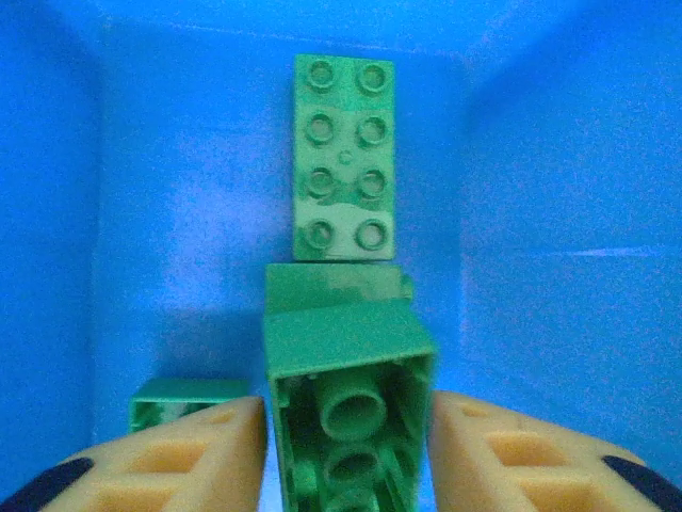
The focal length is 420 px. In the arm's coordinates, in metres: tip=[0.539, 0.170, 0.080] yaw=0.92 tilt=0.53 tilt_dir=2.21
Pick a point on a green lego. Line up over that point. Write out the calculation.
Green lego: at (346, 357)
Where the gripper would land: (347, 414)
Error right in the image ≈ -0.004 m
Error up in the image ≈ 0.016 m
Image right, in the arm's axes = (cos(yaw), sin(yaw)) = (cos(0.92), sin(0.92)) = (0.606, 0.796)
Image up, in the arm's axes = (-sin(yaw), cos(yaw)) = (-0.796, 0.606)
Move = error right * image right + error up * image up = -0.004 * (0.606, 0.796) + 0.016 * (-0.796, 0.606) = (-0.015, 0.007) m
Target = tip + move = (0.539, 0.170) + (-0.015, 0.007) = (0.524, 0.177) m
Distance to move = sqrt((-0.015)^2 + 0.007^2) = 0.017 m
Already lined up (within 0.02 m)? 0.017 < 0.02, so yes
